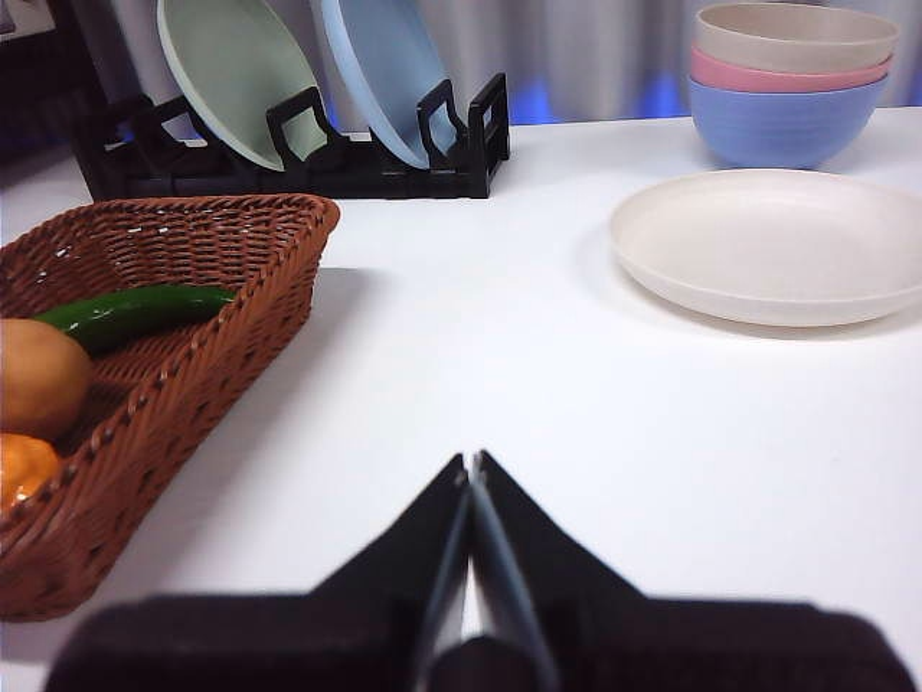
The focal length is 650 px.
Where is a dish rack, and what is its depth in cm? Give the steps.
Location: (130, 157)
Endpoints: (78, 160), (508, 135)
Span in the image = sqrt((508 - 78)**2 + (160 - 135)**2) = 431 px
Physical span ~ 42.5 cm
Depth = focal length * physical span / span in the image = 650 * 42.5 / 431 = 64.1 cm
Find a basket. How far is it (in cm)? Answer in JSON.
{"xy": [164, 388], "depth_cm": 25.3}
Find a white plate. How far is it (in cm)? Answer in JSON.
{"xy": [782, 248], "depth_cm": 43.3}
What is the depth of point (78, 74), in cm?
80.8
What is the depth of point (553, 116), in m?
0.779
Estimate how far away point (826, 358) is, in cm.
33.4
